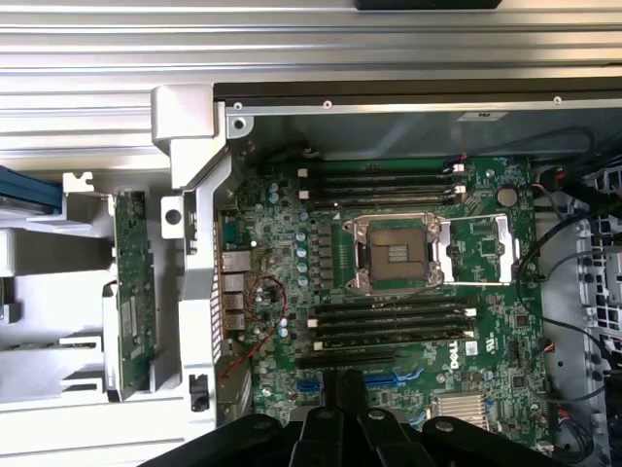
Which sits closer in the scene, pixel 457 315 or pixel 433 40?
pixel 457 315

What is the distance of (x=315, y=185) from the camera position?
1.171ft

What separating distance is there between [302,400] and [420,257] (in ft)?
0.568

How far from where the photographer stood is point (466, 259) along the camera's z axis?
37.0 cm

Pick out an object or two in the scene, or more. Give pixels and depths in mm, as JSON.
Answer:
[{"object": "motherboard", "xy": [389, 293], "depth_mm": 361}, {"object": "holder", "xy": [49, 380], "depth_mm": 353}, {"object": "gpu", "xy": [131, 293], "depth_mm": 302}]

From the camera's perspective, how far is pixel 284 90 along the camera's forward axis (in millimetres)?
213

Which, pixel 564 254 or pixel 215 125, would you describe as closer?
pixel 215 125

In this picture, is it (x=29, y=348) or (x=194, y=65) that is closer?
(x=29, y=348)

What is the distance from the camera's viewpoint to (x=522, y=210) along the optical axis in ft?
1.234

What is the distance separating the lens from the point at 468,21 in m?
0.403

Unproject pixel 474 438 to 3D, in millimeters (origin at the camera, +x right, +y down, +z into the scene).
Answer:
(41, 50, 94)

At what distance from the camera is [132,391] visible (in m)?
0.300

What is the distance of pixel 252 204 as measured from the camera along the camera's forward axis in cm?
35.8

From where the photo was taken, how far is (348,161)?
0.366 m

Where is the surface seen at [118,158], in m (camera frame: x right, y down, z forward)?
(-0.187, -0.078, 0.371)

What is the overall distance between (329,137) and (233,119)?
0.298ft

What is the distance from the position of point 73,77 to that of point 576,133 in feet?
1.492

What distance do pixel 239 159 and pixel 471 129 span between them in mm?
175
